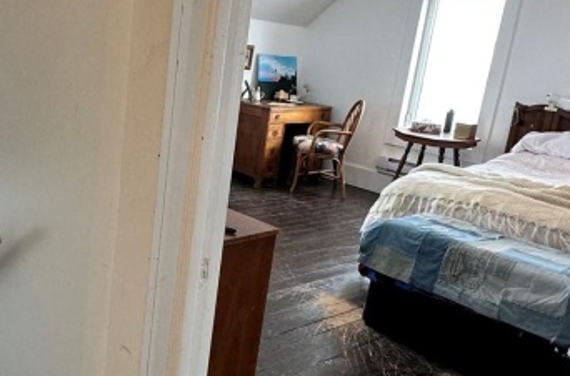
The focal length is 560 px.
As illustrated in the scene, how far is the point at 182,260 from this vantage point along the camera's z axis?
1022mm

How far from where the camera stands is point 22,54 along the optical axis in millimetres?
1259

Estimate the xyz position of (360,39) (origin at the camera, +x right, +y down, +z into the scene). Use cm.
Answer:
(71, -155, 609)

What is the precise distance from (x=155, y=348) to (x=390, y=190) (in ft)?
8.67

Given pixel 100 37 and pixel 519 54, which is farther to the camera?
pixel 519 54

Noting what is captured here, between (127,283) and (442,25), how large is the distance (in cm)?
539

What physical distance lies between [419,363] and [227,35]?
2.28 m

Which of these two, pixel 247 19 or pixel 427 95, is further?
pixel 427 95

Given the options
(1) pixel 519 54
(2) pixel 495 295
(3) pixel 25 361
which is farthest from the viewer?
(1) pixel 519 54

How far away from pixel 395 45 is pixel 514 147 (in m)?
1.46

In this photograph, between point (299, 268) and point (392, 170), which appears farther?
point (392, 170)

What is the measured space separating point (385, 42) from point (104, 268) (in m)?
5.27

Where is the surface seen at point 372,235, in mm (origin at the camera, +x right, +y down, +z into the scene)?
(405, 238, 3121)

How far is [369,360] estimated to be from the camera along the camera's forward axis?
9.17 ft

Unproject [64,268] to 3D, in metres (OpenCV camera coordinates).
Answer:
(-0.51, 0.19, 1.22)

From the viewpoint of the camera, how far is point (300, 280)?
3.57 meters

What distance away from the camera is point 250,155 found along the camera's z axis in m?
5.62

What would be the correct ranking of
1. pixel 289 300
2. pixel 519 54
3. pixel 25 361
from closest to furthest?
pixel 25 361, pixel 289 300, pixel 519 54

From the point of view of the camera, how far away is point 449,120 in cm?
553

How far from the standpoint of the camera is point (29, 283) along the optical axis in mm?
1354

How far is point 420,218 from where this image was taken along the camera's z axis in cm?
317

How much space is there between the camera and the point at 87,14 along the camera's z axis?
3.44 ft

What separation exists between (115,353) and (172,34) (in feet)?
2.07
